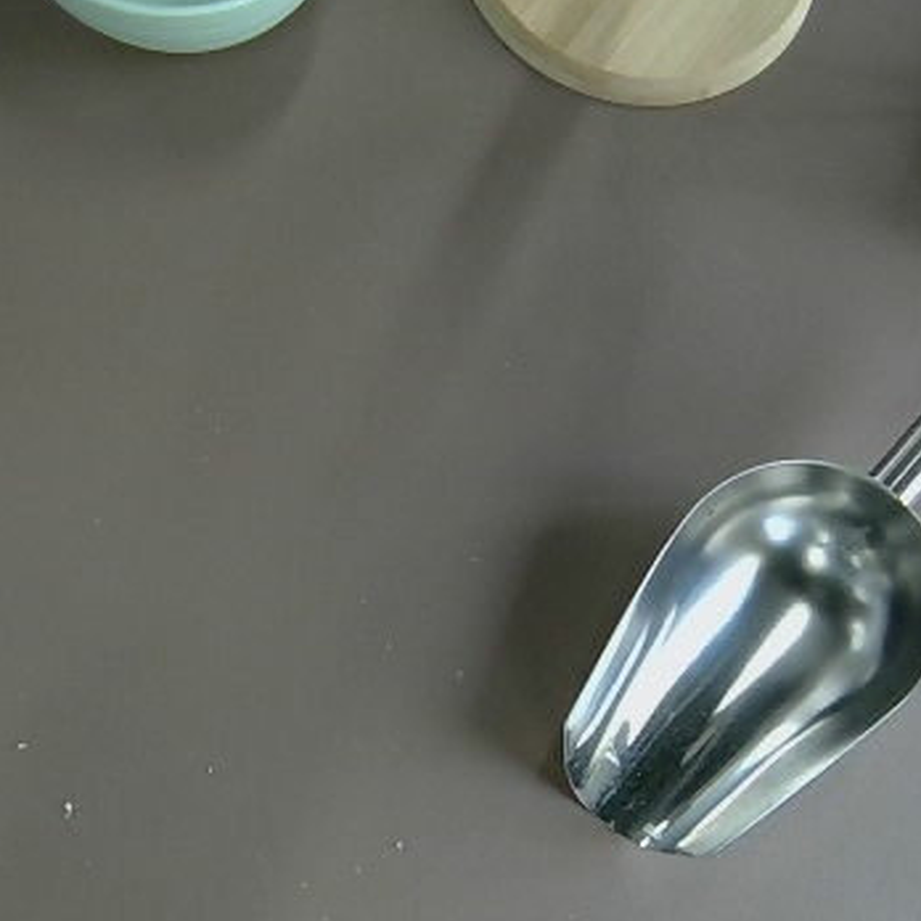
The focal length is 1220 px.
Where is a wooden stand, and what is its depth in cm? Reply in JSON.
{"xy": [631, 35], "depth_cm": 48.6}
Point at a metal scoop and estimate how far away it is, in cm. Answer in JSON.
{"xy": [776, 628], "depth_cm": 43.2}
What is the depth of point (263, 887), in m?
0.42
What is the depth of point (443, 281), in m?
0.47
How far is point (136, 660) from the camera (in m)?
0.43
